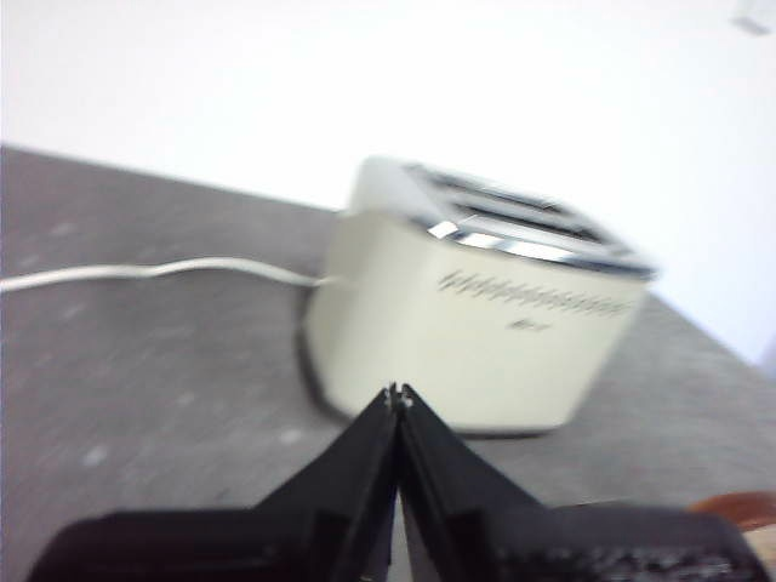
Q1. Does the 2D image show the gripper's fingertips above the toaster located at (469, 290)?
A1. No

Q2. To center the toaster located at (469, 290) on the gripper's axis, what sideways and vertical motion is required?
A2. Right 49mm; down 57mm

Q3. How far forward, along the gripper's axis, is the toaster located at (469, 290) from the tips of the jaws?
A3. 232mm

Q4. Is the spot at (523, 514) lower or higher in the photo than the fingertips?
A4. Lower

